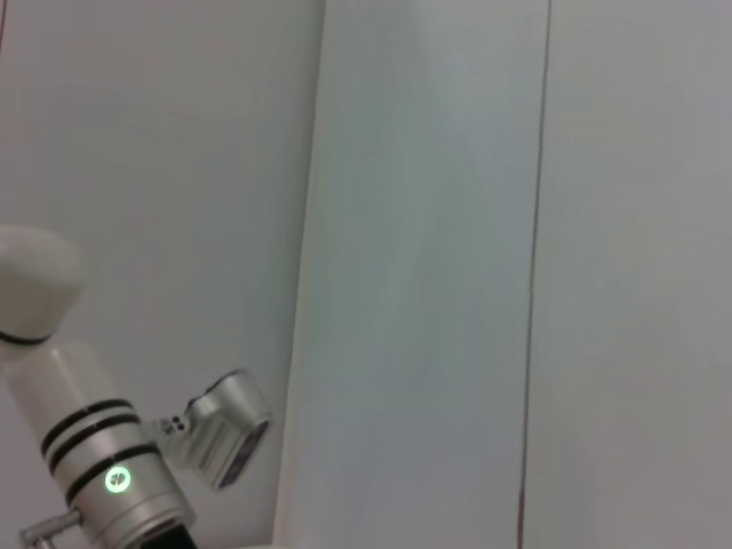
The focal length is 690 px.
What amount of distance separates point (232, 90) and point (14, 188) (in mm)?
307

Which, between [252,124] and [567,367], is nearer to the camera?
[567,367]

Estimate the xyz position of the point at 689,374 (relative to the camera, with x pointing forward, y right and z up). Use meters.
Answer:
(0.491, 0.222, -0.069)

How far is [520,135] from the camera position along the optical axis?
64.3cm

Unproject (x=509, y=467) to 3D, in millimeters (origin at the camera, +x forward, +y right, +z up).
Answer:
(619, 121, -170)

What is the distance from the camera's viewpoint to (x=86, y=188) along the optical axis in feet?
2.739

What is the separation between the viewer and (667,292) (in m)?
0.510

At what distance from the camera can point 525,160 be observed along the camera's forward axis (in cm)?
63.5

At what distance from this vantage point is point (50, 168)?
31.99 inches

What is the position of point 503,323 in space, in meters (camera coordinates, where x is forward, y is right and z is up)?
(0.643, 0.121, -0.043)

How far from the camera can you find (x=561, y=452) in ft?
1.889

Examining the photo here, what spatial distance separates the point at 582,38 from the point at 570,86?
0.132ft

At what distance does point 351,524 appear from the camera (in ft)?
2.641

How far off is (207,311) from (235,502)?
0.845ft

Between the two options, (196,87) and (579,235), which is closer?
(579,235)

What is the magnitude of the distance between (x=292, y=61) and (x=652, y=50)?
0.573 meters

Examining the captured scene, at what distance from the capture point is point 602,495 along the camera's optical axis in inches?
21.24

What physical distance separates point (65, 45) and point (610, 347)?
69.7cm

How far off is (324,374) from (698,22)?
1.901 ft

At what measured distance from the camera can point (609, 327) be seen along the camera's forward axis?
55.0cm
